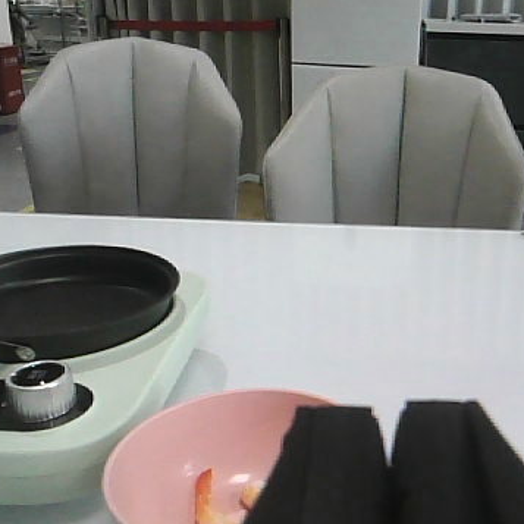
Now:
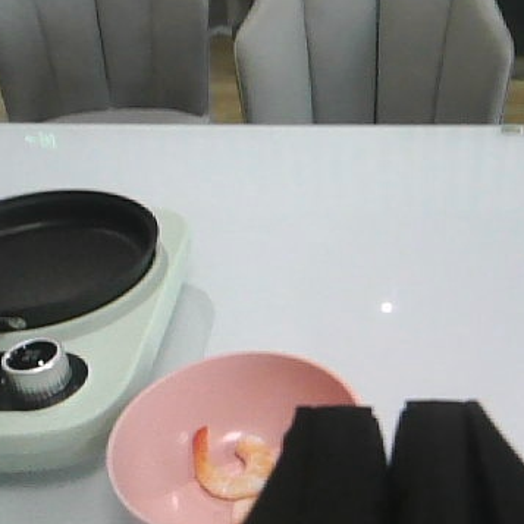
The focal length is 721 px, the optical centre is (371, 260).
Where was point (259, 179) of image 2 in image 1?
[280, 264]
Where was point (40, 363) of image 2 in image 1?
[44, 382]
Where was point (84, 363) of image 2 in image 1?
[90, 392]
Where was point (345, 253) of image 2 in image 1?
[364, 328]
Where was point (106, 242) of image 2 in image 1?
[124, 295]
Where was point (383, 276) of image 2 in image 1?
[403, 350]
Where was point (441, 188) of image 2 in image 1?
[462, 278]
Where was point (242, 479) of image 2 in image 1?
out of view
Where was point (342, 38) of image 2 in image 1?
[366, 161]
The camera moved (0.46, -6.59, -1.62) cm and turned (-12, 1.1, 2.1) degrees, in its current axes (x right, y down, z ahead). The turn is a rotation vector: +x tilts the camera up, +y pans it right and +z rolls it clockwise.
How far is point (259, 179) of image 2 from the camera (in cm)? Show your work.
In image 1: (280, 264)
Lens distortion: small
Corrected for the turn = (280, 264) rotated by (12, -1.1, -2.1) degrees = (261, 114)
Shift in y = 114 - 179 = -65 px
Pixels from centre = 114 - 260 = -146 px
Depth = (focal length * move down - pixels from centre * move ahead) / shift = (721 * (-6.59) - (-146) * (-1.62)) / (-65) = (-4751.39 - 236.52) / (-65) = -4987.91 / (-65) = 76.7 cm
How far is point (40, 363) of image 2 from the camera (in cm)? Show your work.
In image 1: (44, 382)
Lens distortion: small
Corrected for the turn = (44, 382) rotated by (12, -1.1, -2.1) degrees = (34, 242)
Shift in y = 242 - 363 = -121 px
Pixels from centre = 242 - 260 = -18 px
Depth = (focal length * move down - pixels from centre * move ahead) / shift = (721 * (-6.59) - (-18) * (-1.62)) / (-121) = (-4751.39 - 29.16) / (-121) = -4780.55 / (-121) = 39.5 cm
